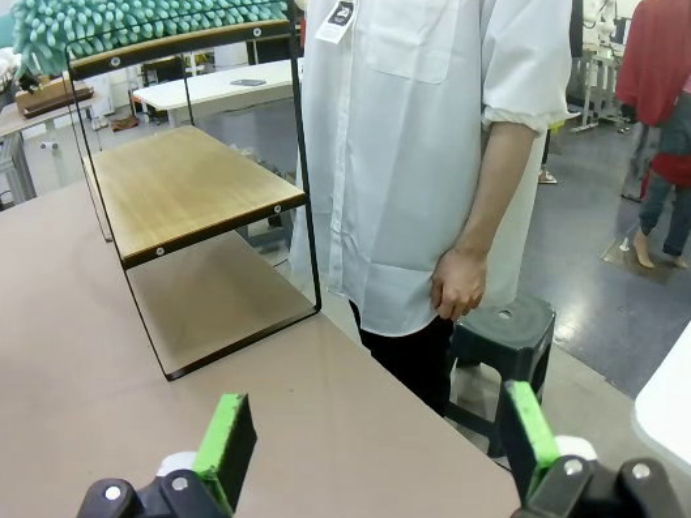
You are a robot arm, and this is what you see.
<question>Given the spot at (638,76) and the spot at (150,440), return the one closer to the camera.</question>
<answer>The spot at (150,440) sits closer.</answer>
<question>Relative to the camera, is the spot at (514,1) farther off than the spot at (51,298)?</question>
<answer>No</answer>
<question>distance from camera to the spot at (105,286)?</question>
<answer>The depth is 658 millimeters.</answer>
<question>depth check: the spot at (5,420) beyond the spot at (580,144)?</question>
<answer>No</answer>
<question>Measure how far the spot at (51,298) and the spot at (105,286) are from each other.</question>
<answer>approx 95 millimeters</answer>
